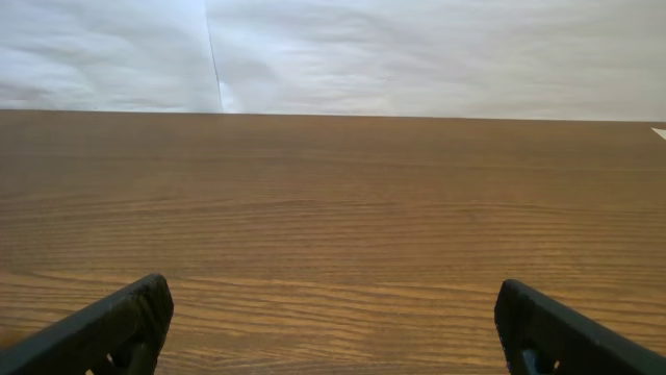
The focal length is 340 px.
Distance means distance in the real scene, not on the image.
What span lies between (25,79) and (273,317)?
0.678 m

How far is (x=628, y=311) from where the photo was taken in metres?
0.287

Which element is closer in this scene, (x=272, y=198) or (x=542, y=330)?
(x=542, y=330)

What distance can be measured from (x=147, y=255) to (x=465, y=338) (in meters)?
0.302

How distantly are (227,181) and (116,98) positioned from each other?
35.9 centimetres

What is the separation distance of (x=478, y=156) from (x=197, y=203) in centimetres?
39.7

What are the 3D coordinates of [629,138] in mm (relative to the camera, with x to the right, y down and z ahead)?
(492, -88, 559)

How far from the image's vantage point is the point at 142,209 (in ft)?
1.301

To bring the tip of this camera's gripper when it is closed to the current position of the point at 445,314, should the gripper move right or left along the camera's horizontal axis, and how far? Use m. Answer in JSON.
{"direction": "right", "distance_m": 0.096}

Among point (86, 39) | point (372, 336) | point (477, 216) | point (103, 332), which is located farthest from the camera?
point (86, 39)

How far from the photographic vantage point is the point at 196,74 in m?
0.595

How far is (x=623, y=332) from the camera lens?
0.271 m

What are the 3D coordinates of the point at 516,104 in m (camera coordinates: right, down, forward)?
(0.330, -0.154, 0.604)

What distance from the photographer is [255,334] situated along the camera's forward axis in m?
0.268

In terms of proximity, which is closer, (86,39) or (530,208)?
(530,208)

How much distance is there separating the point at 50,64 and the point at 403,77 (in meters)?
0.619

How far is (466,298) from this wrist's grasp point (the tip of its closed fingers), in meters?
0.240

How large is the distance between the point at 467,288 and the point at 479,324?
0.123 ft

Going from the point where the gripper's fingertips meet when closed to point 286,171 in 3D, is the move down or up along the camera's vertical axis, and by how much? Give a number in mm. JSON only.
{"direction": "up", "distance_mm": 58}

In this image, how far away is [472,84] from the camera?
58.7 centimetres

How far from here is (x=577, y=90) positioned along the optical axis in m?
0.586

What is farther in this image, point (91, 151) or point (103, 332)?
point (91, 151)

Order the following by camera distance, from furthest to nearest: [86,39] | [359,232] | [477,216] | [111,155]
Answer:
[86,39], [111,155], [477,216], [359,232]

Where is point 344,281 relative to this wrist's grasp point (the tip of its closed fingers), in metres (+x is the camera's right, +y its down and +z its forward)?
(0.012, 0.052, 0.213)

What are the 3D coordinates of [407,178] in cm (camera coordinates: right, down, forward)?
(10.2, -1.7, 45.6)

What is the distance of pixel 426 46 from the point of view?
55.2 cm

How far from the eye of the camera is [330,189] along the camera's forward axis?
0.434 m
